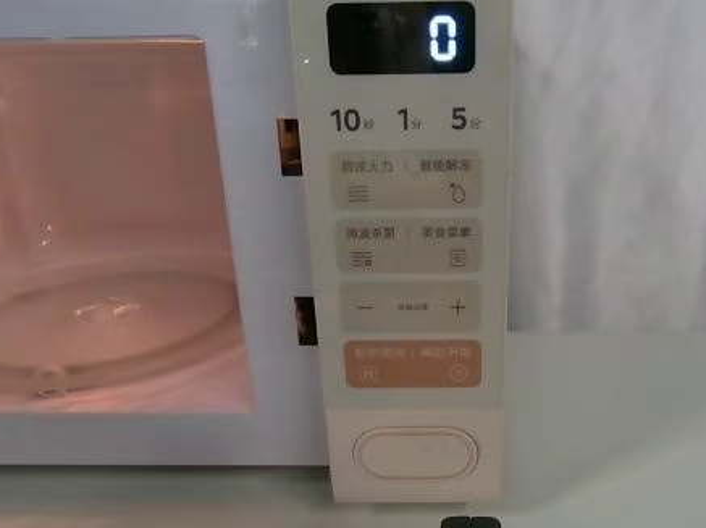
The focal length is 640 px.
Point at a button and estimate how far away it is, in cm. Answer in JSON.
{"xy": [416, 456], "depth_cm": 29.1}
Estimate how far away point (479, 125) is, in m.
0.235
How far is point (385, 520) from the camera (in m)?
0.313
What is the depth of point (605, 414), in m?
0.404
